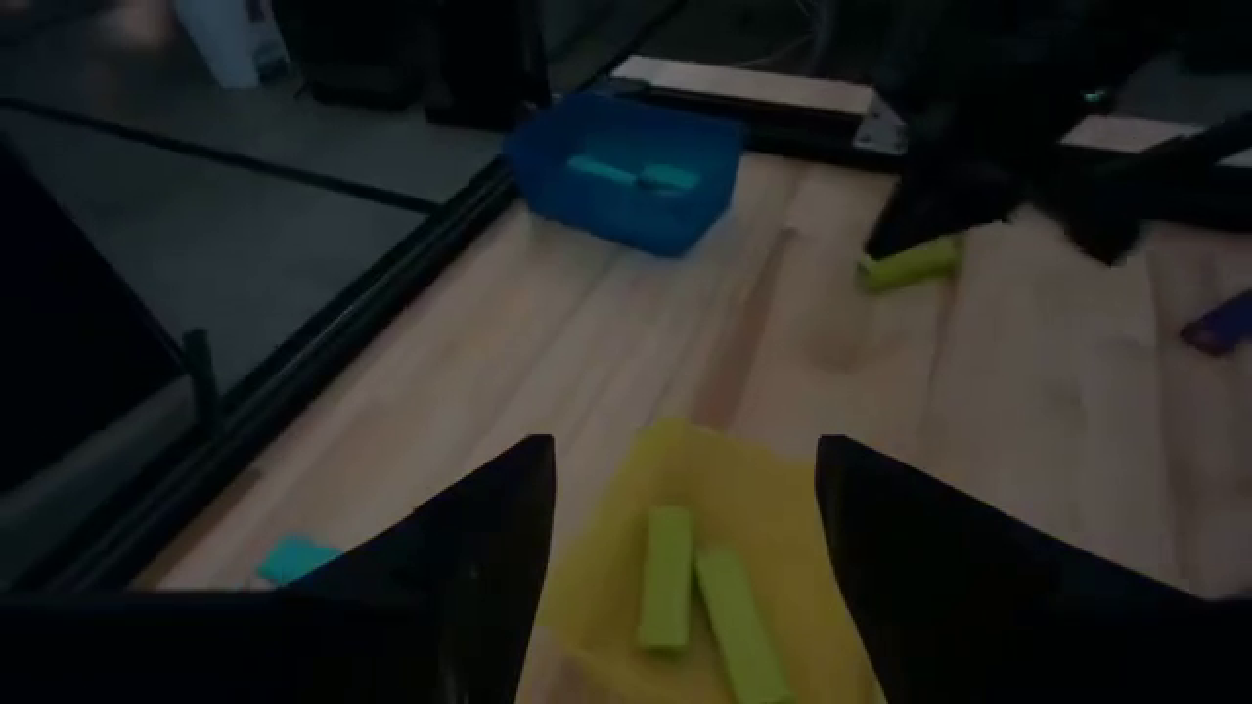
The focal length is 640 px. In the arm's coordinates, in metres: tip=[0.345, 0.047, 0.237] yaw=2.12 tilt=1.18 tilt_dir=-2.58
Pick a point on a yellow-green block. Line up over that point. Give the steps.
Yellow-green block: at (750, 658)
Where the gripper would land: below the picture
Offset right in the picture ≈ 0.039 m
Offset up in the picture ≈ 0.056 m
Picture right, in the arm's axes = (cos(yaw), sin(yaw)) = (cos(2.12), sin(2.12)) = (-0.522, 0.853)
Picture up, in the arm's axes = (-sin(yaw), cos(yaw)) = (-0.853, -0.522)
Move = offset right · picture right + offset up · picture up = 0.039 · (-0.522, 0.853) + 0.056 · (-0.853, -0.522) = (-0.068, 0.004) m
Goal = tip + move = (0.345, 0.047) + (-0.068, 0.004) = (0.277, 0.051) m
Length of the move = √((-0.068)² + 0.004²) = 0.068 m
Already lined up (within 0.02 m)? 0.068 ≥ 0.02, so no
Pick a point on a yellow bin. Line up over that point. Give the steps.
Yellow bin: at (693, 468)
Where the gripper would land: below the picture
Offset right in the picture ≈ 0.017 m
Offset up in the picture ≈ 0.145 m
Picture right, in the arm's axes = (cos(yaw), sin(yaw)) = (cos(2.12), sin(2.12)) = (-0.522, 0.853)
Picture up, in the arm's axes = (-sin(yaw), cos(yaw)) = (-0.853, -0.522)
Move = offset right · picture right + offset up · picture up = 0.017 · (-0.522, 0.853) + 0.145 · (-0.853, -0.522) = (-0.133, -0.061) m
Goal = tip + move = (0.345, 0.047) + (-0.133, -0.061) = (0.212, -0.014) m
Length of the move = √((-0.133)² + (-0.061)²) = 0.146 m
Already lined up (within 0.02 m)? 0.146 ≥ 0.02, so no
